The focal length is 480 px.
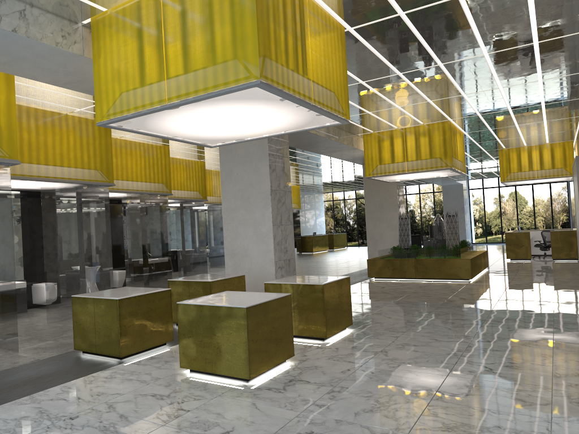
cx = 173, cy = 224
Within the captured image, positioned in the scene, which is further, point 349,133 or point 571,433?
point 349,133

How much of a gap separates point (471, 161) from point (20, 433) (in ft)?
108

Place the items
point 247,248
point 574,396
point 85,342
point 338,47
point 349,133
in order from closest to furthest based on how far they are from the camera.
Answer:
1. point 574,396
2. point 338,47
3. point 85,342
4. point 247,248
5. point 349,133

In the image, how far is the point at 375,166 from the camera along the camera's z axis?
19.2 m

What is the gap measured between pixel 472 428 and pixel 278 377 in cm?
267

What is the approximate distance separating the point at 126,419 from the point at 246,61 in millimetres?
4792

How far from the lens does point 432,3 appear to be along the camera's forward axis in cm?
805

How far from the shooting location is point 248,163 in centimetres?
1381

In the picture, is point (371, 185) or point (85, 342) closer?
point (85, 342)

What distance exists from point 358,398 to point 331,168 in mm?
25709

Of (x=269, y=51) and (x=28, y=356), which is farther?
(x=28, y=356)

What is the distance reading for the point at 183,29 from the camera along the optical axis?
6882mm

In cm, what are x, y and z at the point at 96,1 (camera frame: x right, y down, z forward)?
(-116, -344, 745)

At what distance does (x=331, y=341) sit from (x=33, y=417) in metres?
5.95

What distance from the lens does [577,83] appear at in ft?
44.0

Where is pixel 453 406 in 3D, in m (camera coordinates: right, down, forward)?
(3.42, 2.22, 5.88)

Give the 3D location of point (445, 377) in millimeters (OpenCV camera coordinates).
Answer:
(3924, 2211, 6949)

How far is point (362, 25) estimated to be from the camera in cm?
885

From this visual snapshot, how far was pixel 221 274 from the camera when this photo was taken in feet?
40.6

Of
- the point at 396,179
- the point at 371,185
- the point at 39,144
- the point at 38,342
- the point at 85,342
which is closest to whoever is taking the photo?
the point at 85,342

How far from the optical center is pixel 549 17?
8.88m

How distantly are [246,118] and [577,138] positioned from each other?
2196 centimetres

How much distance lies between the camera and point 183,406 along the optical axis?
20.8 feet
